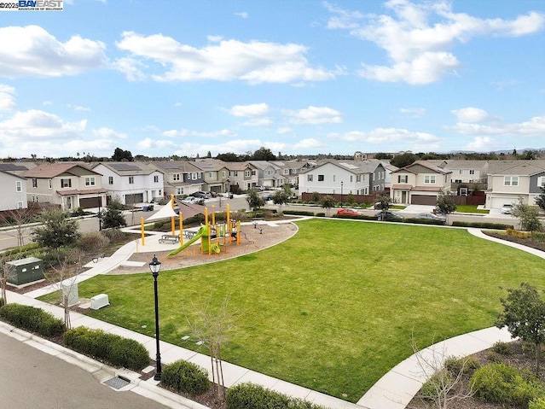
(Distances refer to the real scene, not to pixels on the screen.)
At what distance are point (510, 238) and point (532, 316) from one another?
24179mm

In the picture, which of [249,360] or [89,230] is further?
[89,230]

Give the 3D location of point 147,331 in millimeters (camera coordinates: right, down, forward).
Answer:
(-4695, 4760, 13962)

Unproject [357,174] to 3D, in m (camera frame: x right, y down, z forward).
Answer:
(13.67, -4.78, 59.83)

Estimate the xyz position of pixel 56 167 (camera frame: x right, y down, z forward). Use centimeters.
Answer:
(-3037, -515, 5246)

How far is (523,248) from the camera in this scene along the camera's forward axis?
91.0 ft

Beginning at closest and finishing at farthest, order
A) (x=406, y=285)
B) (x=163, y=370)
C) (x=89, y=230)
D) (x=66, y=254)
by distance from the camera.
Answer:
(x=163, y=370)
(x=406, y=285)
(x=66, y=254)
(x=89, y=230)

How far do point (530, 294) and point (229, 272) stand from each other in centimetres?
1458

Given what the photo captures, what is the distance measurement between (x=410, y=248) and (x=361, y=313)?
1417 centimetres

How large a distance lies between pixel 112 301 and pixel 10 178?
121 ft

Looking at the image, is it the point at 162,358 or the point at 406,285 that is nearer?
the point at 162,358

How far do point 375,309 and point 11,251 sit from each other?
22826mm

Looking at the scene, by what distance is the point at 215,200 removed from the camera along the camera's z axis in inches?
2566

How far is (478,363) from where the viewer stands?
11218mm

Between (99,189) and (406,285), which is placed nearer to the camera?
(406,285)

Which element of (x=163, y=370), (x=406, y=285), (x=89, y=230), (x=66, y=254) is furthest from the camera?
(x=89, y=230)

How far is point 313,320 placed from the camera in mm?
14884

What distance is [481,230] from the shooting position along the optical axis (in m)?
34.9

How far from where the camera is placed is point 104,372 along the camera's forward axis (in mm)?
11493

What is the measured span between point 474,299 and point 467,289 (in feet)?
4.95

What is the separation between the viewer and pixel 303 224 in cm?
3828

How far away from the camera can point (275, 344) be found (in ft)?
42.1

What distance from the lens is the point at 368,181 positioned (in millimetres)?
64520
